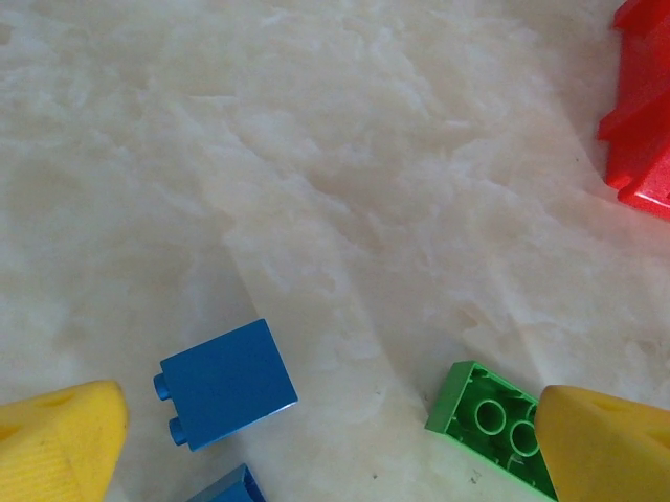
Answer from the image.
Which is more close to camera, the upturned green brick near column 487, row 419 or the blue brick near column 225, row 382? blue brick
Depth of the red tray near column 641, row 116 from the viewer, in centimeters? 20.6
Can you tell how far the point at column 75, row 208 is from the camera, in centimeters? 18.1
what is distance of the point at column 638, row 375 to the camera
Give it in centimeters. 19.8
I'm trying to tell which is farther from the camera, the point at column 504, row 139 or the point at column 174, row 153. point at column 504, row 139
